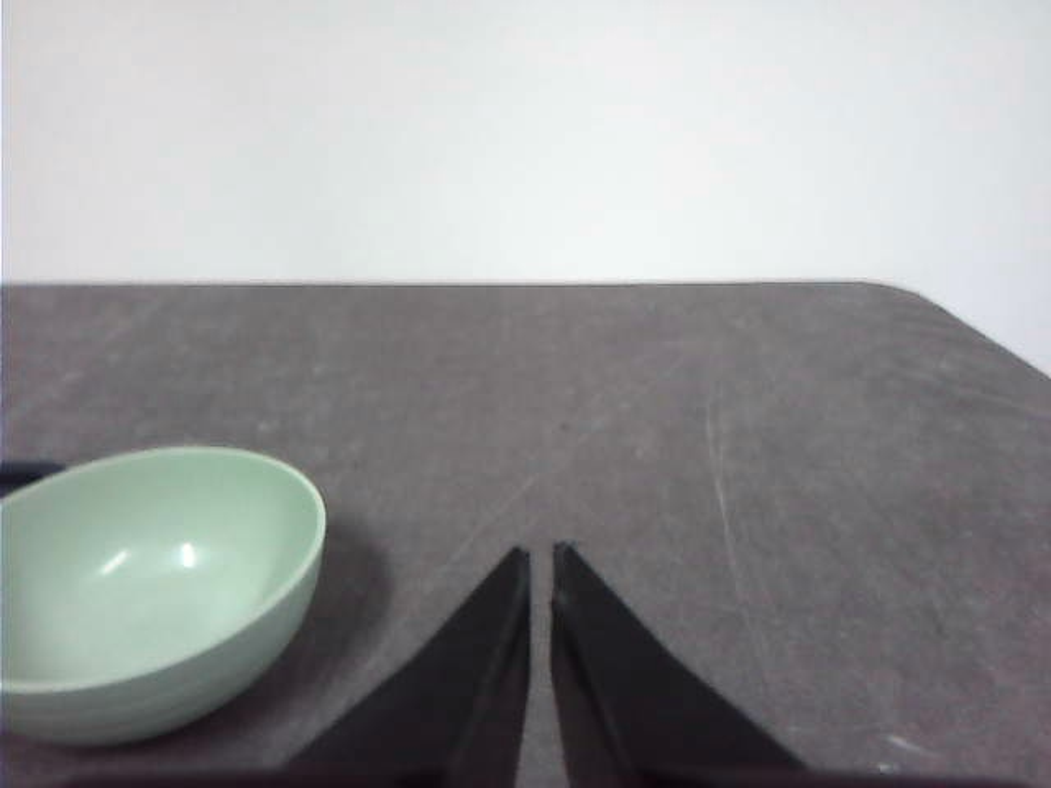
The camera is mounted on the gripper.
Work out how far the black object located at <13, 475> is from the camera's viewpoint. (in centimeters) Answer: 39.7
